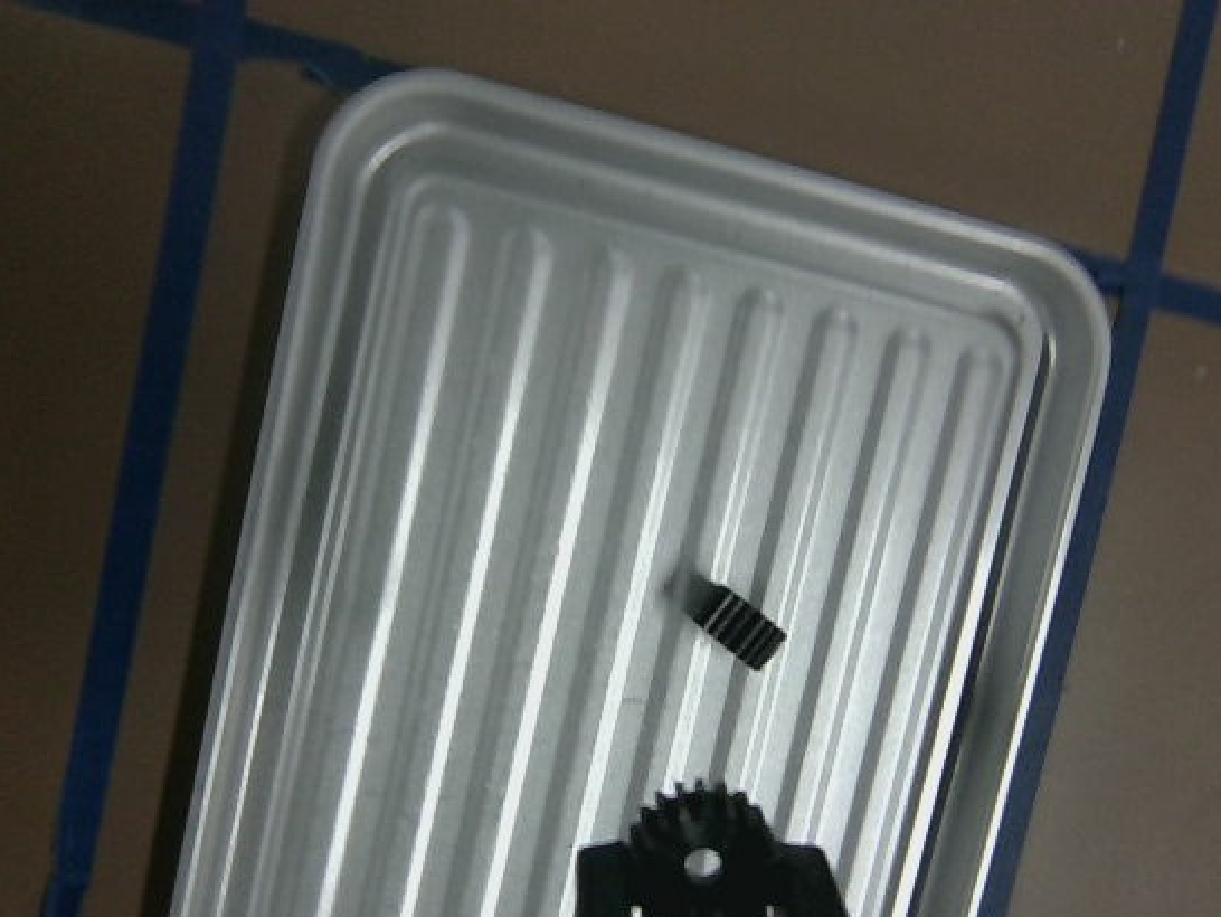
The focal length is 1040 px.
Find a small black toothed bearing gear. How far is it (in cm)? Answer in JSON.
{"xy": [701, 848], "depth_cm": 15.2}
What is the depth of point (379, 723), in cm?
26.1
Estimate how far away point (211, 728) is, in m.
0.252
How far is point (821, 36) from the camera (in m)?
0.265
